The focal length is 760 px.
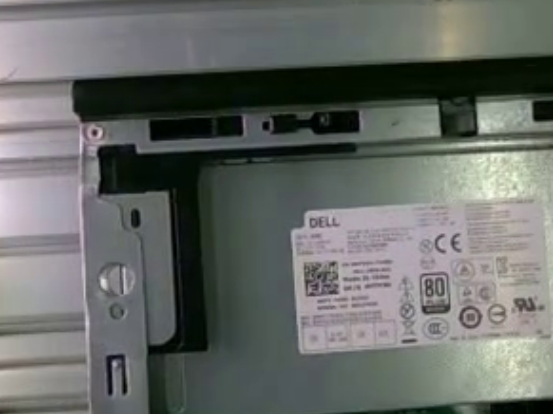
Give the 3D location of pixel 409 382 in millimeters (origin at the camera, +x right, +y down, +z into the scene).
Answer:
(39, 53, 232)

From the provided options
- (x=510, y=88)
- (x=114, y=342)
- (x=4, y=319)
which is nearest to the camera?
(x=114, y=342)

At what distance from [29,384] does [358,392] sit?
203 mm

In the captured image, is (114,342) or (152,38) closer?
(114,342)

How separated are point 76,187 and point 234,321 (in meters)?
0.176

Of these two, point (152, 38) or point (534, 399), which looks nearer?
point (534, 399)

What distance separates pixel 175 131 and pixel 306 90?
0.128 ft

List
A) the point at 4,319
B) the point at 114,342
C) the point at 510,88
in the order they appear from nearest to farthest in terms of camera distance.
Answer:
the point at 114,342
the point at 510,88
the point at 4,319

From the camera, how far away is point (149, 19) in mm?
377

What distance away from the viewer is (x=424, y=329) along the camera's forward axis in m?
0.233

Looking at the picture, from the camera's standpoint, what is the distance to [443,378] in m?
0.234

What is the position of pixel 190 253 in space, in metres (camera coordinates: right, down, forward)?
(-0.024, 0.013, 0.212)

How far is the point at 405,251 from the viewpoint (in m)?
0.232

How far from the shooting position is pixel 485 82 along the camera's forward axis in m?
0.224

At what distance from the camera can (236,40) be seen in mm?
384

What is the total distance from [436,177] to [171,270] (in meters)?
0.085

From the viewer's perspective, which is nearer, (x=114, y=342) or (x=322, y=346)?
(x=114, y=342)

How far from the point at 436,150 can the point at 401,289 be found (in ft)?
0.140

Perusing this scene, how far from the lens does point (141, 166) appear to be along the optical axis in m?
0.211

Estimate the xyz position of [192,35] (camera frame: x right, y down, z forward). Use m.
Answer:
(-0.043, -0.087, 0.381)

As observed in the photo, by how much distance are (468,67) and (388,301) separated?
0.237 ft

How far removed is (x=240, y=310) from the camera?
22.5 centimetres

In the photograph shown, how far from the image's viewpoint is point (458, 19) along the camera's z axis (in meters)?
0.402
